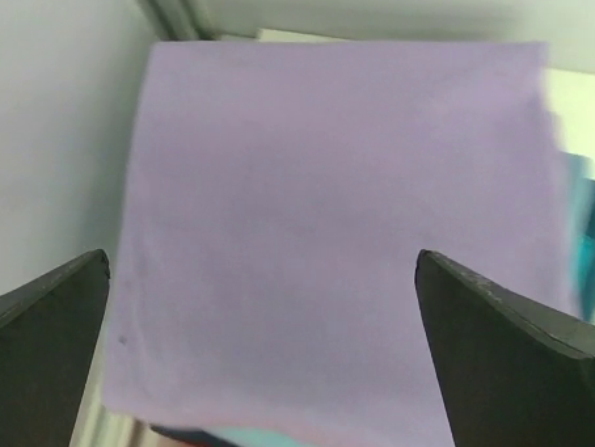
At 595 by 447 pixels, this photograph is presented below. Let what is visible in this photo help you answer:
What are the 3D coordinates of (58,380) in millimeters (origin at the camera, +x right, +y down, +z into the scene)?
(-53, 35, 112)

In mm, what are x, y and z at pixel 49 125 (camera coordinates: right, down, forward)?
(-141, -56, 280)

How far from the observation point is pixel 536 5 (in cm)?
32.0

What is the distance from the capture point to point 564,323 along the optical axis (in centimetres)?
9.5

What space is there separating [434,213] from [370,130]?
0.058m

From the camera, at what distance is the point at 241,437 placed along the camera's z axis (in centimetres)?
29.0

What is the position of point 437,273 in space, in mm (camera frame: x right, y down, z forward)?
(36, 13, 135)

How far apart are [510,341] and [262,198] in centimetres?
21.1

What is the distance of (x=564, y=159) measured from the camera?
28.9 cm

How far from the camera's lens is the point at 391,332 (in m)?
0.281

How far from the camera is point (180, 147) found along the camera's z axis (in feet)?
0.989

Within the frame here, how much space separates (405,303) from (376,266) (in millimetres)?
25

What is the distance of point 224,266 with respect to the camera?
29.2 centimetres

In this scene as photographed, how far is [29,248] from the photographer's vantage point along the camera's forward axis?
0.288 meters

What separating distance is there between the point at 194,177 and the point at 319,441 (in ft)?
0.519

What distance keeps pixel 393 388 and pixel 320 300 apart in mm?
59

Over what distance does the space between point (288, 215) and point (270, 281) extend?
3.8 centimetres

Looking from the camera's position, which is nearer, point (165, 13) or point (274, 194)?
point (274, 194)

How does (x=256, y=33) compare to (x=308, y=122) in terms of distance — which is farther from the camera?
(x=256, y=33)

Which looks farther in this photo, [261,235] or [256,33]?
[256,33]

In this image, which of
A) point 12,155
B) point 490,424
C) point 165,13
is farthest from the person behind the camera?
point 165,13

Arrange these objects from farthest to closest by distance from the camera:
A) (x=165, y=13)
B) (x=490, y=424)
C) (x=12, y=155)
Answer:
(x=165, y=13)
(x=12, y=155)
(x=490, y=424)

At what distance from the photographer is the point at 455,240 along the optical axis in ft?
0.930
